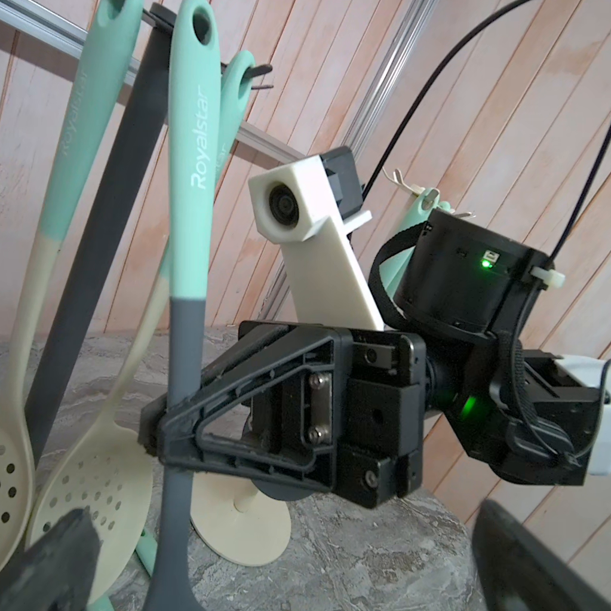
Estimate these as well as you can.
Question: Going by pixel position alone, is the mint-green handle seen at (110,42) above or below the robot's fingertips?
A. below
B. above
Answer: B. above

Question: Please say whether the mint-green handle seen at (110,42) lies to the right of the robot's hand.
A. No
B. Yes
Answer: A. No

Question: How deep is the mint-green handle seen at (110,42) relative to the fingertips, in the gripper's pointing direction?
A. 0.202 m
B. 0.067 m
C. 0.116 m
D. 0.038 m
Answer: C. 0.116 m

